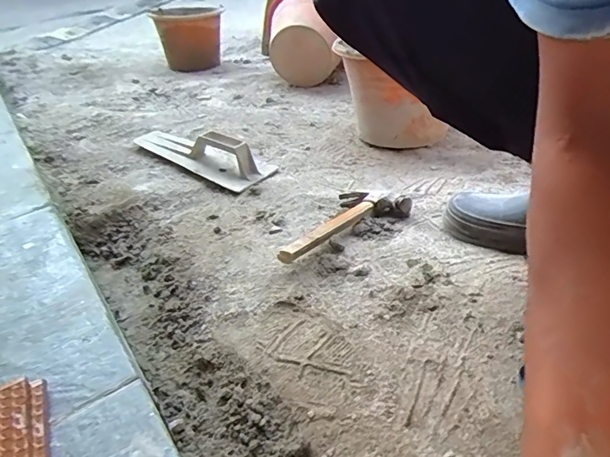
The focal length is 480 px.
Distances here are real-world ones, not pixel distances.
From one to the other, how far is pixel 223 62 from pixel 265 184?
124.8cm

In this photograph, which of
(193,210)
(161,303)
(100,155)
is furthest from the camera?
(100,155)

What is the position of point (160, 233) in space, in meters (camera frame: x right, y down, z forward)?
(-0.227, 0.009, 0.776)

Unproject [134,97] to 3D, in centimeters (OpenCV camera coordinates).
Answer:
(-52.2, -40.3, 151.9)

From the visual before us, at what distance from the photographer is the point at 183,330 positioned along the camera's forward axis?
2.027 feet

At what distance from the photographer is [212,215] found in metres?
0.803

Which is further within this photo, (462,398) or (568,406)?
(462,398)

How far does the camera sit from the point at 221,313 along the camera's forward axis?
0.606m

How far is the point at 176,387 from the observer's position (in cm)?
55.9

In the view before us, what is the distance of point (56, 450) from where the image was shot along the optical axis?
0.375 meters

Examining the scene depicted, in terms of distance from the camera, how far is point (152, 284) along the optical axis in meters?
0.703

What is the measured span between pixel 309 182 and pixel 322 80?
0.734 meters

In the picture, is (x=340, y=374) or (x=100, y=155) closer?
(x=340, y=374)

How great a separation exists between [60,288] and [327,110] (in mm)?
834

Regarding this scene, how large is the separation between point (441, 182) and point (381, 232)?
0.611ft

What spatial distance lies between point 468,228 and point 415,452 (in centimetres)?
32.5

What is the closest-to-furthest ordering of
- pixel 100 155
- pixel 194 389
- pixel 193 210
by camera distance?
pixel 194 389, pixel 193 210, pixel 100 155

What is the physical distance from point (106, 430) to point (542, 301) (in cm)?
33.2

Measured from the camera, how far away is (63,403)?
1.359 ft

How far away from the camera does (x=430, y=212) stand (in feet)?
2.376

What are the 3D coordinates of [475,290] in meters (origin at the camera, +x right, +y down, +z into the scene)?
(0.202, 0.073, 0.562)

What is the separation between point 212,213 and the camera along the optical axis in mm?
805

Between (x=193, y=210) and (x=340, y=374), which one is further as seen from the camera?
(x=193, y=210)
